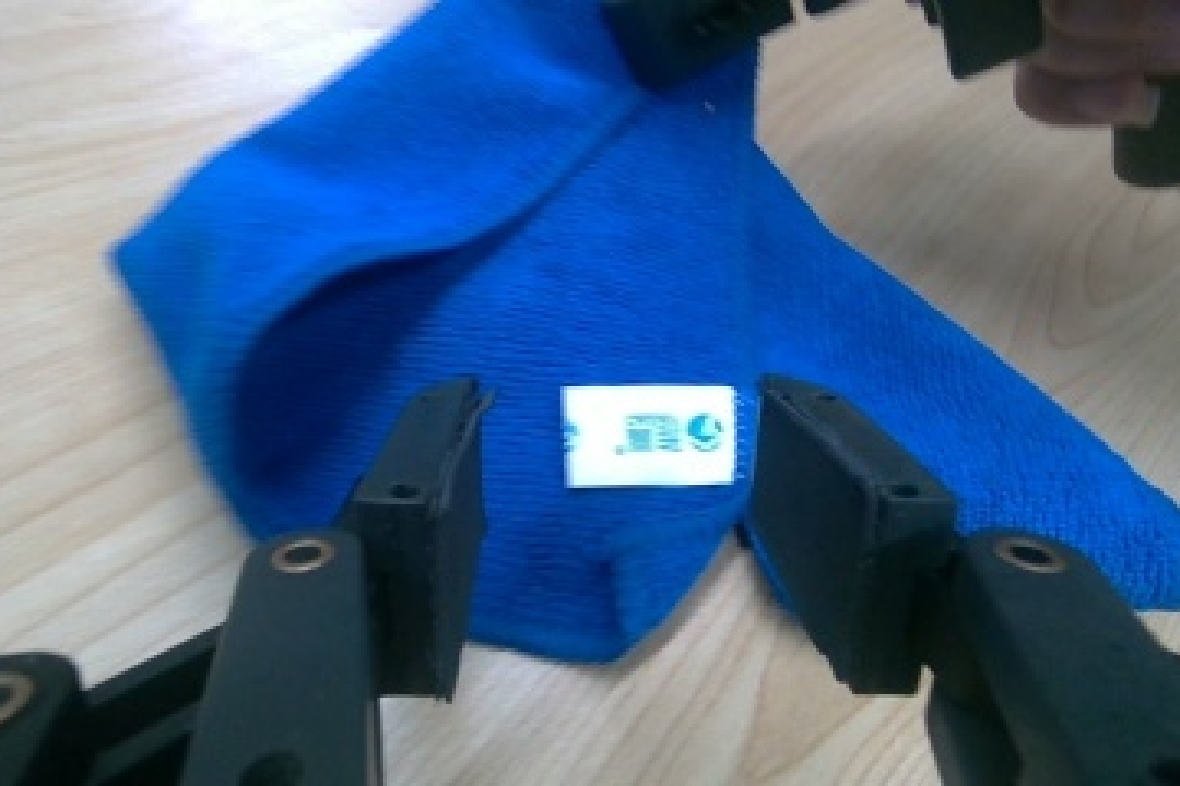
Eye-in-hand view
[request] What width must the gripper clear to close on the small white sewn-in label at column 647, row 433? Use a full sentence.
[reply] The real-world width of the small white sewn-in label at column 647, row 433 is close to 0.8 inches.
[request] Give an estimate of the overall length of the small white sewn-in label at column 647, row 433. Use a full sentence.
[reply] A ruler laid along the small white sewn-in label at column 647, row 433 would read about 1.4 inches.
[request] Estimate depth: the blue cloth at column 512, row 221. Use a full sentence.
[reply] The camera sees the blue cloth at column 512, row 221 at a depth of 6.3 inches.
